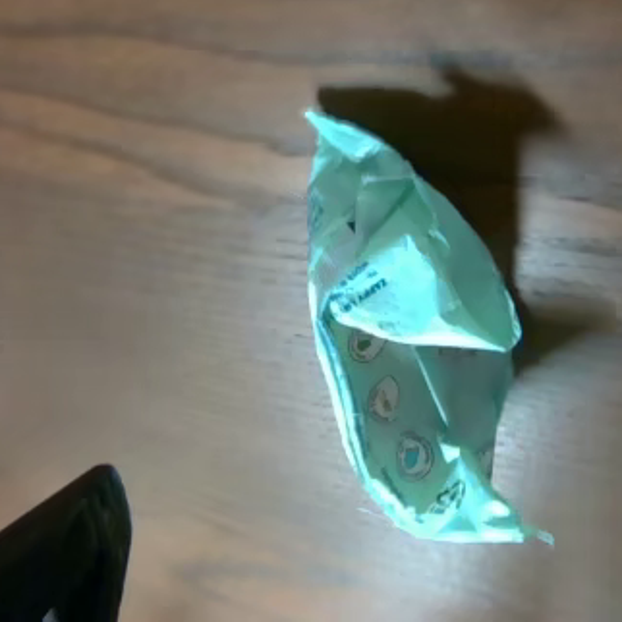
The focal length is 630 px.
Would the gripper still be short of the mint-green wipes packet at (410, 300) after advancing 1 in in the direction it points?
yep

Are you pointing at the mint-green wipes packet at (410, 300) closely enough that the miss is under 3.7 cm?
yep

